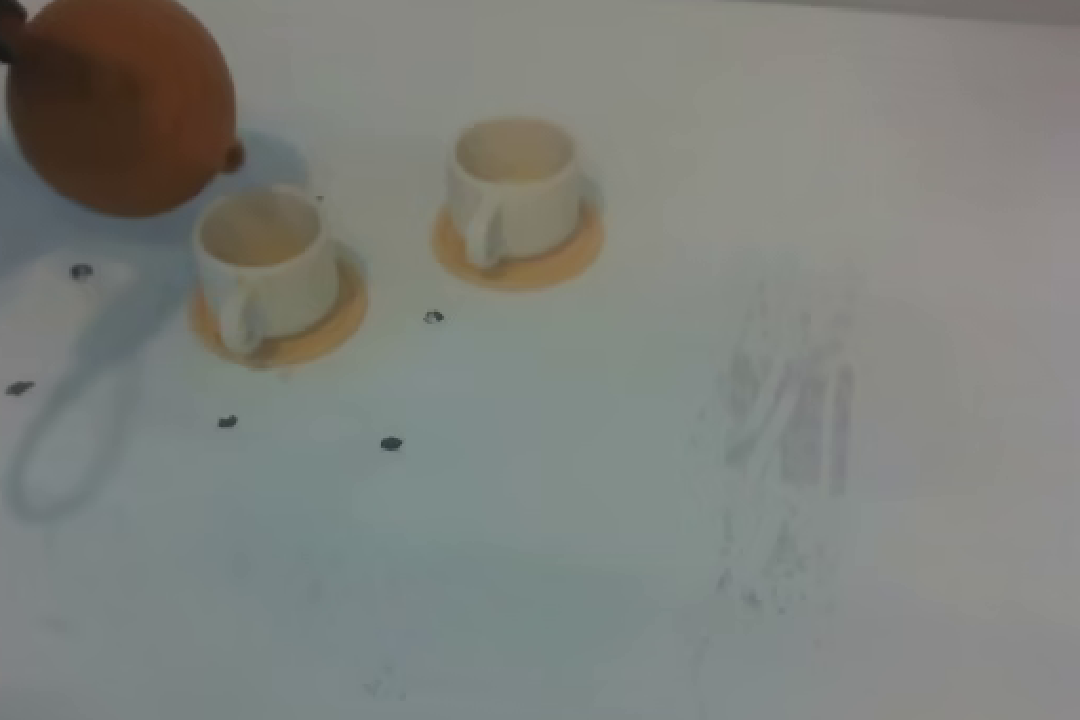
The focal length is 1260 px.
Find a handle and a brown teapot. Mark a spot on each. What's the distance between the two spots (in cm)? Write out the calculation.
Handle: at (483, 251), depth ≈ 52.7 cm
Brown teapot: at (123, 110), depth ≈ 48.6 cm
Difference across the image ≈ 14.7 cm
Depth difference = 52.7 − 48.6 = 4.1 cm
Distance = √(difference across the image² + depth difference²) = √(14.7² + 4.1²) = 15.3 cm
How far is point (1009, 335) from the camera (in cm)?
49.5
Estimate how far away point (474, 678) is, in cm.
41.0
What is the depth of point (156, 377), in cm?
51.8
